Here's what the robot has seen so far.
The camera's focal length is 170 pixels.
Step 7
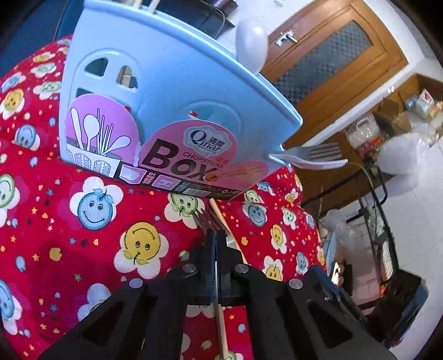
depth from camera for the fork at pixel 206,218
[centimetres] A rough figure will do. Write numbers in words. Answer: fifteen centimetres
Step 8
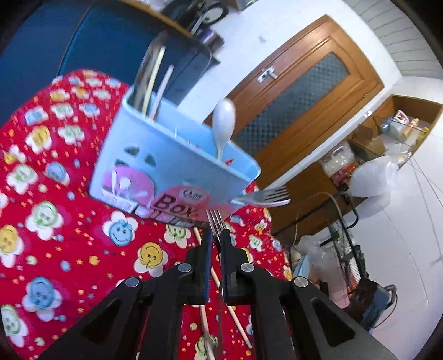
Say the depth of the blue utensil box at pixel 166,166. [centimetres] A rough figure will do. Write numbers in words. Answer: fourteen centimetres
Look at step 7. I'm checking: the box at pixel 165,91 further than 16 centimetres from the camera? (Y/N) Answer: N
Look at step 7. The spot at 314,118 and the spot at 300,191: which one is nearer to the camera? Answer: the spot at 300,191
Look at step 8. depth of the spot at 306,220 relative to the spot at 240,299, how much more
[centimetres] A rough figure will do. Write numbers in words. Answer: seventy-eight centimetres
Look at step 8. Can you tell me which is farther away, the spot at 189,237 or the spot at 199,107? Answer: the spot at 199,107
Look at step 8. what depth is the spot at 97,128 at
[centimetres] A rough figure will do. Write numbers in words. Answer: twenty centimetres
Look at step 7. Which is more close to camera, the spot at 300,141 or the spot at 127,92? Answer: the spot at 127,92
